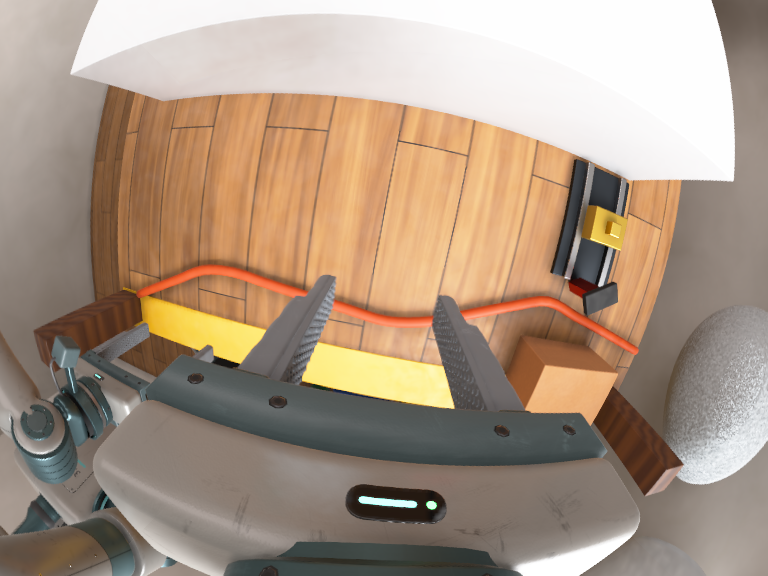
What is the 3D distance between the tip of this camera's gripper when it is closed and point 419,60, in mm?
276

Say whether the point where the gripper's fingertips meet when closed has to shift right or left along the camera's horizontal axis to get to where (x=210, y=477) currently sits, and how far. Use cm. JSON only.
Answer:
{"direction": "left", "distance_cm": 3.3}

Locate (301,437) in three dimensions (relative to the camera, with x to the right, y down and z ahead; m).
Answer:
(-0.018, 0.033, 0.059)

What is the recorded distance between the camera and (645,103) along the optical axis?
7.36 inches

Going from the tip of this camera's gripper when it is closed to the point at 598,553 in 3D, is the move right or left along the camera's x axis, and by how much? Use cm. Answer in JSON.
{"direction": "right", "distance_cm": 4.9}

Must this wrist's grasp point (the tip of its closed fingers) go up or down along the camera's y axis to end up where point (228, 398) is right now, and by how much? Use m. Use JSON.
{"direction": "down", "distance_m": 0.018}

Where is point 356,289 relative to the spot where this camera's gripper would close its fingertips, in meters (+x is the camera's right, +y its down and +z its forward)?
(-0.050, -0.007, 0.324)

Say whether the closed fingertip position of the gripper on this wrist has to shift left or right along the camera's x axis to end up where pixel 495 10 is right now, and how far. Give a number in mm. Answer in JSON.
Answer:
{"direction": "right", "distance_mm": 102}

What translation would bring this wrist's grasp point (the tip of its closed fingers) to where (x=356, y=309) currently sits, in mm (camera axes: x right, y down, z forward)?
(-49, 28, 317)

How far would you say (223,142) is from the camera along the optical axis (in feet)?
1.540

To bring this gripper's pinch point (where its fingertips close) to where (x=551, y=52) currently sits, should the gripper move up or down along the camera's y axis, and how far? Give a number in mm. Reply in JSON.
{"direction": "up", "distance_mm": 227}

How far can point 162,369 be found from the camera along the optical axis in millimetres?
1533

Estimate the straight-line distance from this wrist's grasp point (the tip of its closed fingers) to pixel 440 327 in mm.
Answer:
45

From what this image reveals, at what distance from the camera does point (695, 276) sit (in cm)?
85.2

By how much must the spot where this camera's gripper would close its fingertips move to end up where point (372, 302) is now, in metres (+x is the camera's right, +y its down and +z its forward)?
(-0.021, 0.017, 0.329)

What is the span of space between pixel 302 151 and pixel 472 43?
344 millimetres

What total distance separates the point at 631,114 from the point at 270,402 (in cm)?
40.6

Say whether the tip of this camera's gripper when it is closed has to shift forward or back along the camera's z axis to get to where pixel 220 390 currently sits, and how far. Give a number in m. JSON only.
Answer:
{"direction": "back", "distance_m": 0.143}

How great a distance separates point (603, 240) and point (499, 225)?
19.3cm

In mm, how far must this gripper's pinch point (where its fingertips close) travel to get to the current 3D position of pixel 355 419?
142
